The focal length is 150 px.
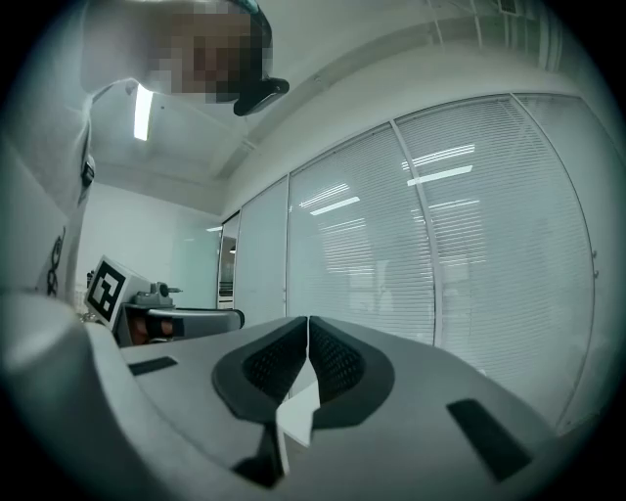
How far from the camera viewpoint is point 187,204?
2.279 m

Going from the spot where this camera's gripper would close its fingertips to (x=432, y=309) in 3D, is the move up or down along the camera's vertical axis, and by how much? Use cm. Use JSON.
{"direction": "down", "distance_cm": 26.3}

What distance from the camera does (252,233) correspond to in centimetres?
176.3

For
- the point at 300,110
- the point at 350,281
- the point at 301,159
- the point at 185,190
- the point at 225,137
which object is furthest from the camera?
the point at 185,190

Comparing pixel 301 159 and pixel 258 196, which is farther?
pixel 258 196

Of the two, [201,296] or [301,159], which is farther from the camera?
[201,296]

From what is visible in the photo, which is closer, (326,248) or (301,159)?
(326,248)

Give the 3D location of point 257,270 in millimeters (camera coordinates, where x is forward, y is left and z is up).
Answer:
(1578, 624, -255)

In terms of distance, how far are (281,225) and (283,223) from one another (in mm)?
31

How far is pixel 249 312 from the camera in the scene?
1.592 meters

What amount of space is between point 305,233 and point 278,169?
38.60 inches

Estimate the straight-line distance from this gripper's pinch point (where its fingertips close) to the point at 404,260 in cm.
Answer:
80.8

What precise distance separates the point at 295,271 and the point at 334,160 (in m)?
1.000

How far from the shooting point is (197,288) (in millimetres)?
2291

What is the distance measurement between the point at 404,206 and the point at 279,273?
113.6 cm

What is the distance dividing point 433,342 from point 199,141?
3.795m

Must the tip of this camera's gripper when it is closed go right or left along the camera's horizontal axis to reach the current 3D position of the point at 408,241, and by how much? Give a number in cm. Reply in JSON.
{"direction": "right", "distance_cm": 53.1}

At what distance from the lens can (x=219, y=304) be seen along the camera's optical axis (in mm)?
2456

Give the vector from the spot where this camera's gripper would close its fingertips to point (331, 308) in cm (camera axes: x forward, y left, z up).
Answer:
(86.5, -12.7, -36.8)

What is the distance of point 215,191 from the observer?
2.675m

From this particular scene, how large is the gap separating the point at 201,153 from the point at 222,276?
2.436m

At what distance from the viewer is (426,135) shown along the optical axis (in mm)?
683

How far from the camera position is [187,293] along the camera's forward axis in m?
2.161

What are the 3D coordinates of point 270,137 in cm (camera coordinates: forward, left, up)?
(194.8, 67.5, 172.5)

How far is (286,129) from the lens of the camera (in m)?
1.704

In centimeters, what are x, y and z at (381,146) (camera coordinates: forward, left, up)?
(89.1, -49.4, 73.5)

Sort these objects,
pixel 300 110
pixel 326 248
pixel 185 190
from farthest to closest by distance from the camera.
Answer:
pixel 185 190 → pixel 300 110 → pixel 326 248
